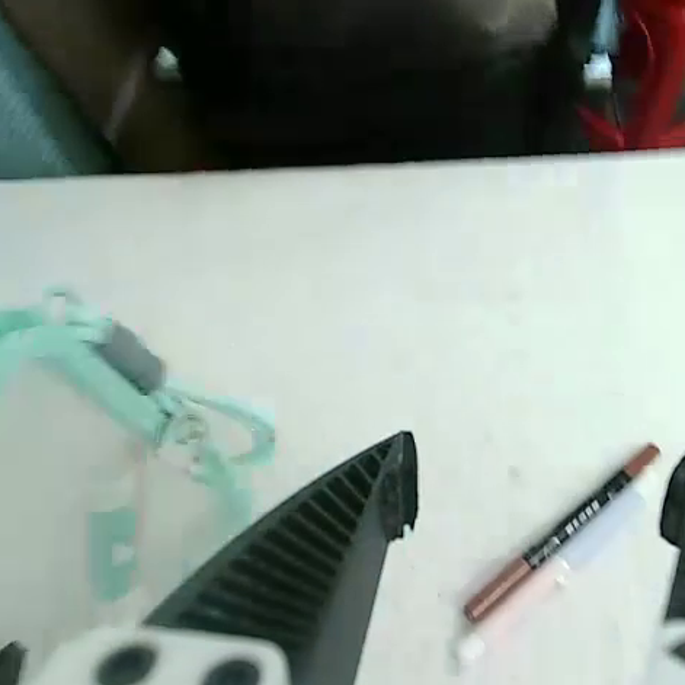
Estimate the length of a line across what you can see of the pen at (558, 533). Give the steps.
Real span ~ 15.0 cm
Edge pixels: (467, 617), (655, 446)
Apparent span = sqrt((655 - 467)**2 + (617 - 446)**2) = 254 px
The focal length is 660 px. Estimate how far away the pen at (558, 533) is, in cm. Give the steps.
Depth = focal length * real span / apparent span = 660 * 15.0 / 254 = 39.0 cm
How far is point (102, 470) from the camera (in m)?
0.429
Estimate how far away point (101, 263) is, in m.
0.506
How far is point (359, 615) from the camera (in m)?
0.106
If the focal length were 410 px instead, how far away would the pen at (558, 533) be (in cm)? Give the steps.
Depth = focal length * real span / apparent span = 410 * 15.0 / 254 = 24.2 cm
